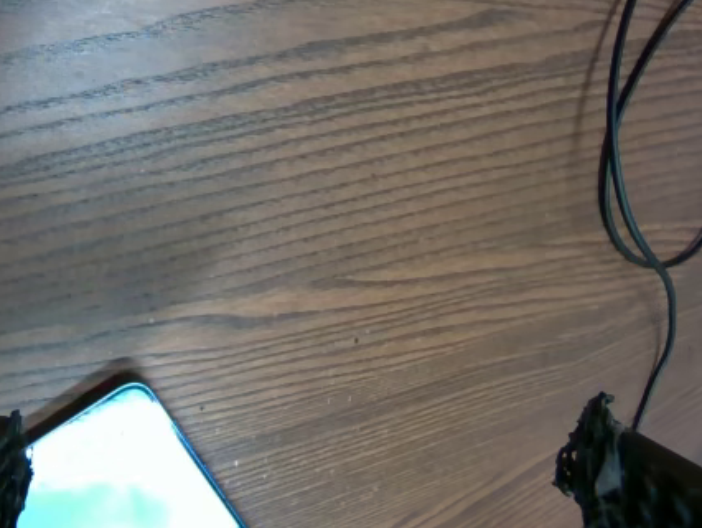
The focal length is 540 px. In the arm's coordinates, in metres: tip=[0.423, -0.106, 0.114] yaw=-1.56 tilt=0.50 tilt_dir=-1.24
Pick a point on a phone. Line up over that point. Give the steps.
Phone: at (126, 497)
Where the gripper would land: (129, 262)
Gap right in the image: about -0.010 m
Gap up in the image: about -0.098 m
Image right, in the arm's axes = (cos(yaw), sin(yaw)) = (cos(-1.56), sin(-1.56)) = (0.011, -1.000)
Image up, in the arm's axes = (-sin(yaw), cos(yaw)) = (1.000, 0.011)
Move = gap right * image right + gap up * image up = -0.010 * (0.011, -1.000) + (-0.098) * (1.000, 0.011) = (-0.098, 0.009) m
New position = tip + move = (0.423, -0.106) + (-0.098, 0.009) = (0.325, -0.097) m
Length of the move = sqrt((-0.098)^2 + 0.009^2) = 0.098 m
Already lined up (within 0.02 m)? 0.098 >= 0.02, so no
